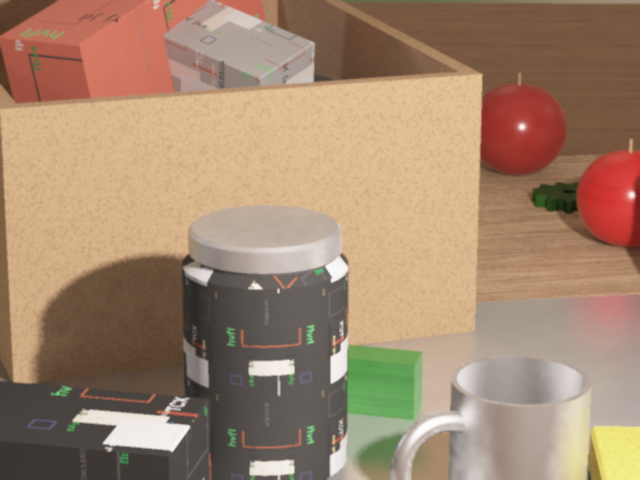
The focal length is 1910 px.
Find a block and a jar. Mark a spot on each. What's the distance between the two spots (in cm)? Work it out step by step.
Block: at (384, 382), depth ≈ 109.4 cm
Jar: at (268, 340), depth ≈ 96.8 cm
Gap across the image ≈ 7.0 cm
Depth gap = 109.4 - 96.8 = 12.6 cm
Total distance = √(gap across the image² + depth gap²) = √(7.0² + 12.6²) = 14.4 cm
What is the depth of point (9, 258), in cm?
112.2
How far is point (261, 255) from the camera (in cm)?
95.8
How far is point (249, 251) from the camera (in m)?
0.958
